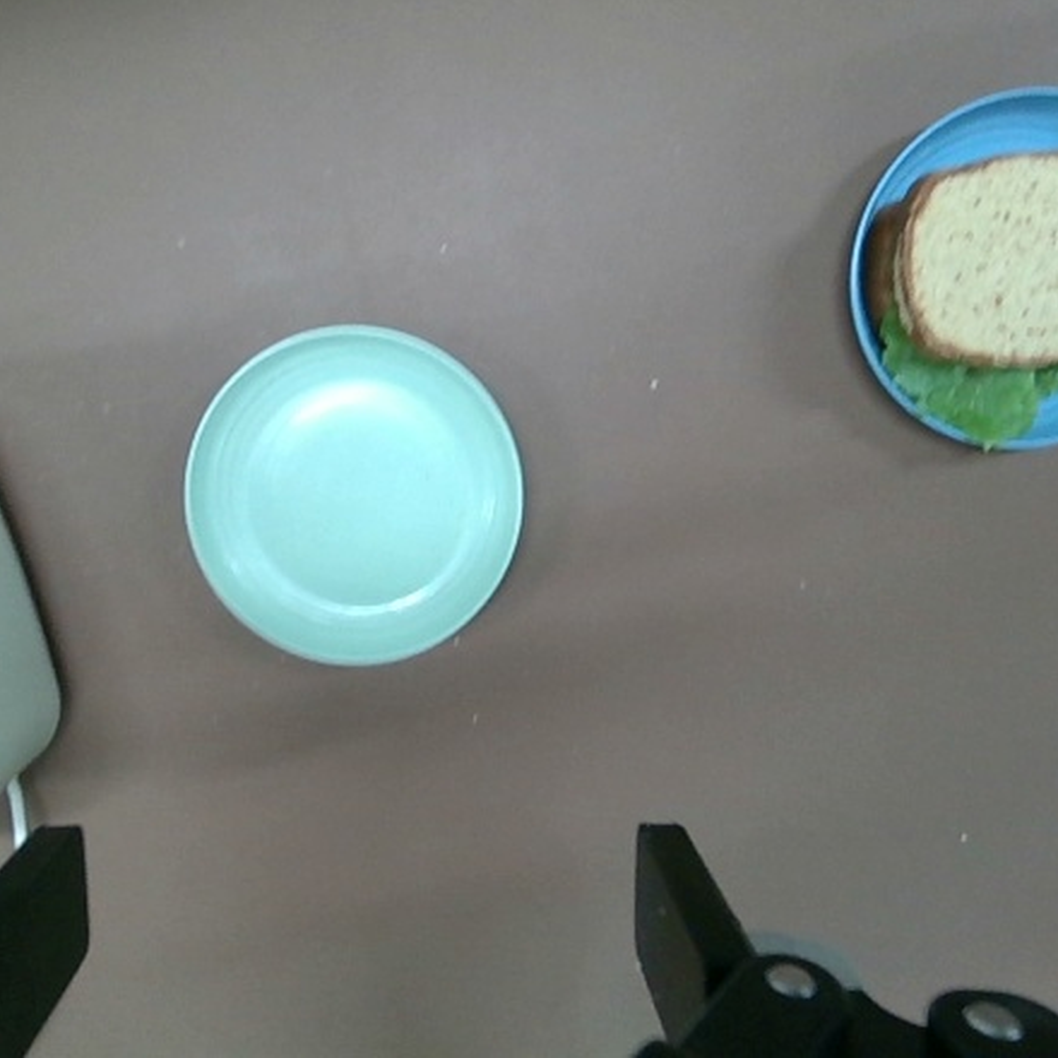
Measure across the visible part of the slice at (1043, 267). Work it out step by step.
True size ≈ 10.9 cm
Edges: (1035, 154), (1050, 363)
Size in pixels = √((1050 - 1035)² + (363 - 154)²) = 210 px
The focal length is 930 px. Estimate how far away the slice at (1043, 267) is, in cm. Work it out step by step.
Distance from the camera = focal length · true size / size in pixels = 930 · 10.9 / 210 = 48.3 cm
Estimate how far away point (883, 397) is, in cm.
55.4
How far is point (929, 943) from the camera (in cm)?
59.5
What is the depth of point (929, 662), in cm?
57.1
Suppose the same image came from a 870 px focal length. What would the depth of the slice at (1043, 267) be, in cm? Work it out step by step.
Distance from the camera = focal length · true size / size in pixels = 870 · 10.9 / 210 = 45.2 cm
